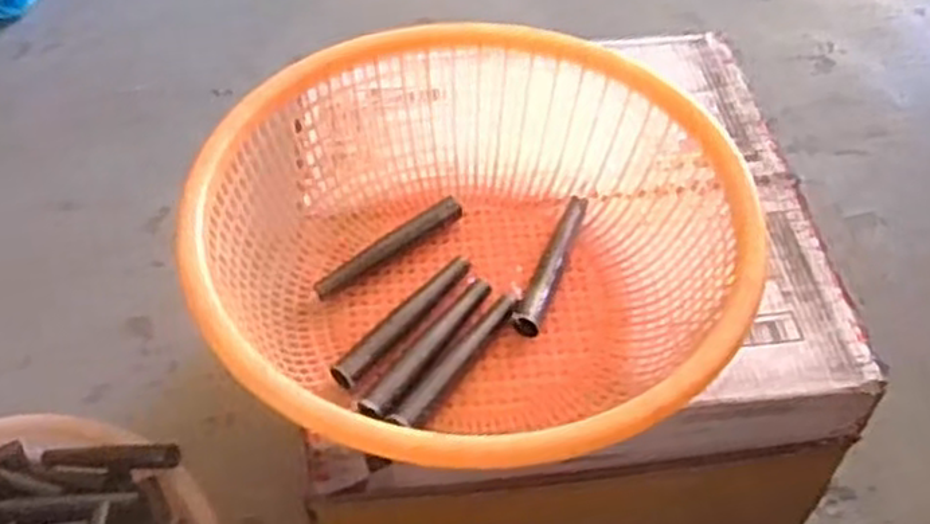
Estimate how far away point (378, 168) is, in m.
0.656
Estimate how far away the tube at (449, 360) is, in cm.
72.1
